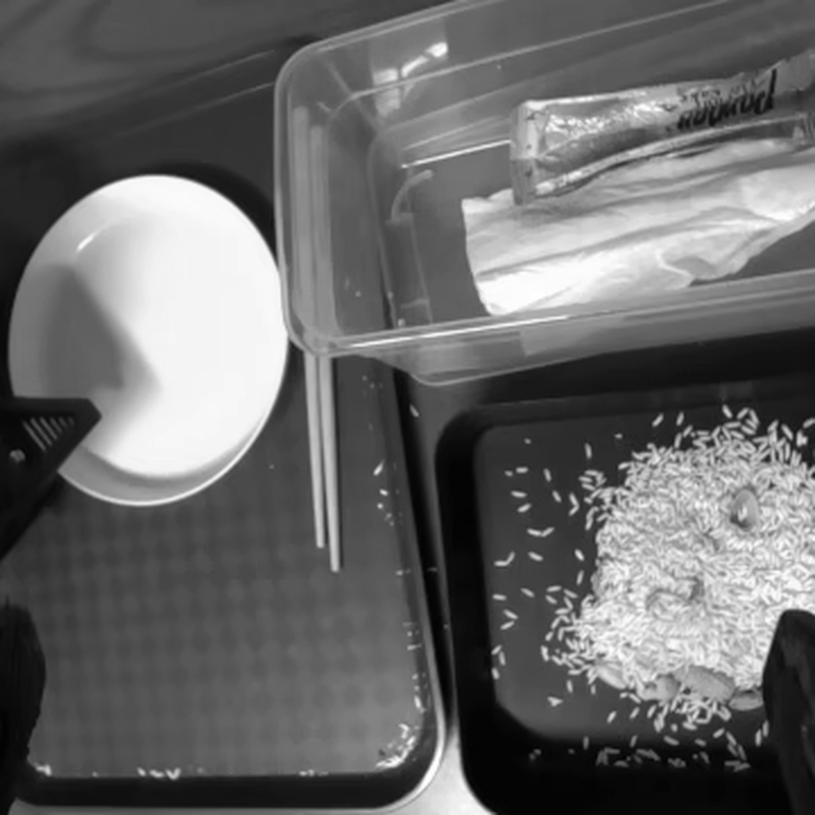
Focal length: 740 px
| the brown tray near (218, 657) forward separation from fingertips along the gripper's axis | 24.2 centimetres. |
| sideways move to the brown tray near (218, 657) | Left 10.0 centimetres. |
